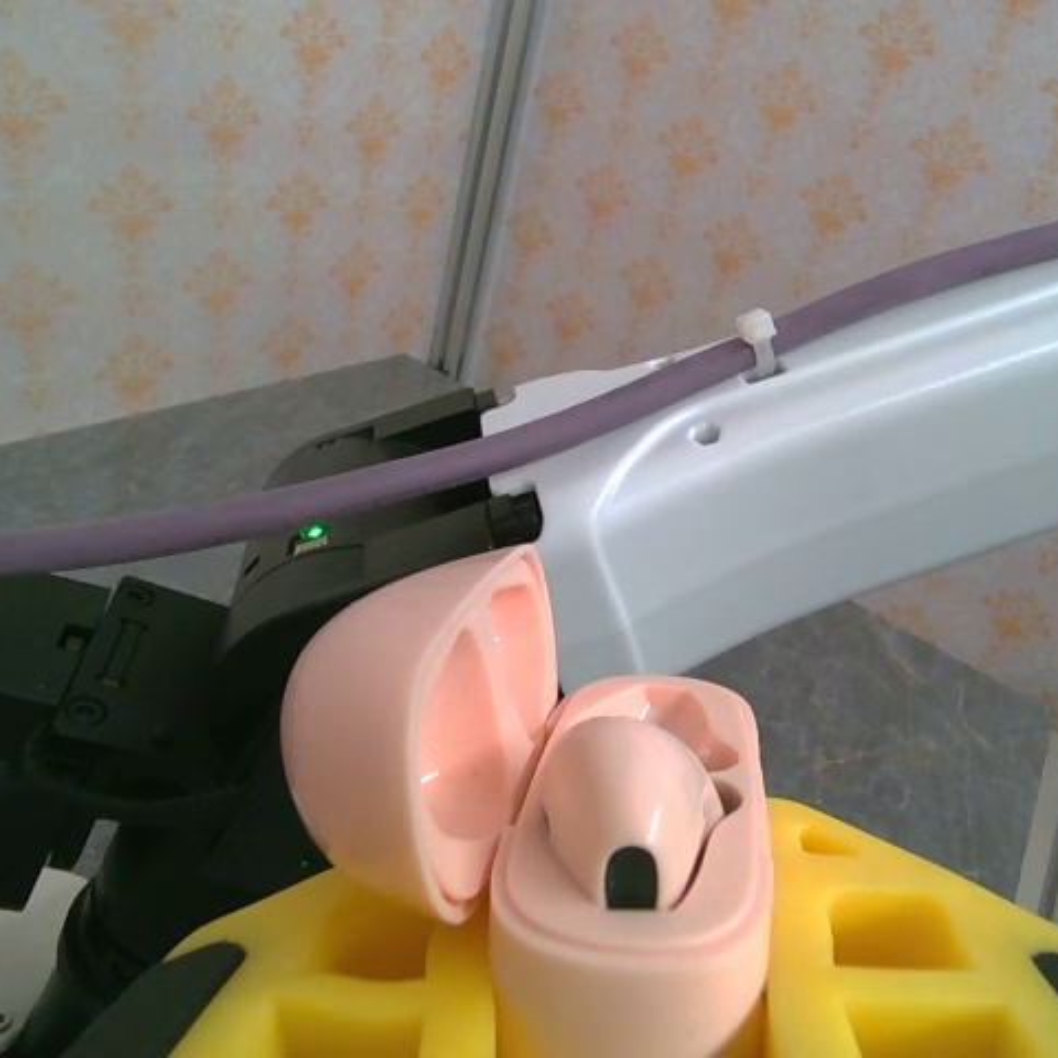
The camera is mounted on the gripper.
<question>If the lid were packed so it is in the same image column as the pink earbud seen at (629, 803), would that mean pushing it left?</question>
<answer>no</answer>
<question>A guess about which side of the lid the pink earbud seen at (629, 803) is on turned out incorrect. Which side was guessed, right or left?</question>
<answer>left</answer>
